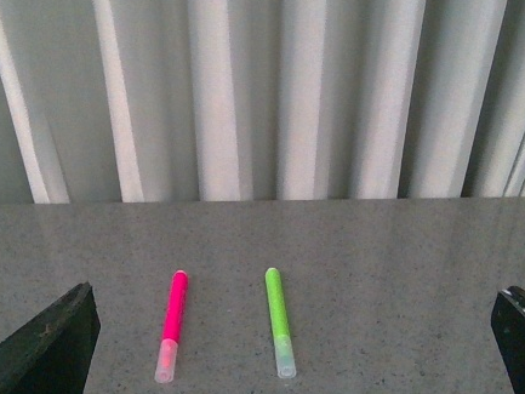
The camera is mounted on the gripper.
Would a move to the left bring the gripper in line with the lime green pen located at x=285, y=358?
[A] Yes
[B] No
[B]
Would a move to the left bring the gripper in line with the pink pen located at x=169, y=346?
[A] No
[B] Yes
[B]
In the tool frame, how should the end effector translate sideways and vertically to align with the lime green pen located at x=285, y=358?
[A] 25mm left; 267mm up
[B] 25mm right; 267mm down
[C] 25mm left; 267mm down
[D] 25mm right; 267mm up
[B]
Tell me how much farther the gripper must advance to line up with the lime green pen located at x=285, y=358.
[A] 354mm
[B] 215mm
[B]
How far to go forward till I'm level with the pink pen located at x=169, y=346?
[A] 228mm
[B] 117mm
[A]
